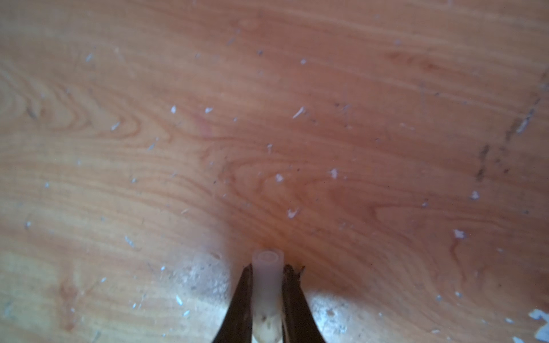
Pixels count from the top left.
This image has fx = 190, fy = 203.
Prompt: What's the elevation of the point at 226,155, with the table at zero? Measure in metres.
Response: 0.000 meters

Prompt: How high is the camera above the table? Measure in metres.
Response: 0.097 meters

